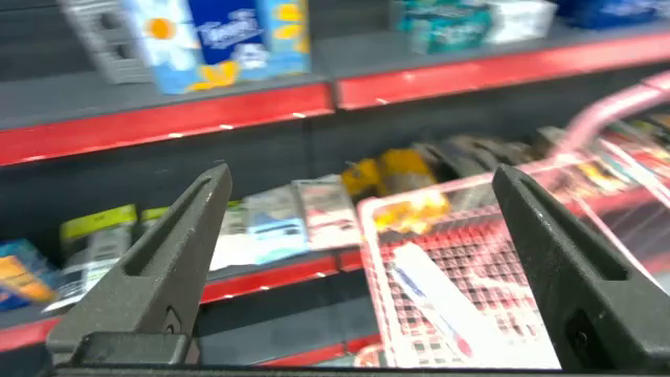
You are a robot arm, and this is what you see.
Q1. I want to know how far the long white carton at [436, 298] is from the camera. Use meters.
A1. Close to 0.537 meters.

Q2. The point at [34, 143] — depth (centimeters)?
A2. Roughly 44.6 centimeters.

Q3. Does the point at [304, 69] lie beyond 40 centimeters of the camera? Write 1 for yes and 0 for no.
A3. 1

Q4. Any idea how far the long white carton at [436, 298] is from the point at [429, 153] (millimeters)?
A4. Around 478 millimeters.

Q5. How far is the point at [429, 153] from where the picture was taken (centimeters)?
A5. I'd say 92.0 centimeters.

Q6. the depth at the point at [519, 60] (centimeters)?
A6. 53.3 centimeters, roughly.

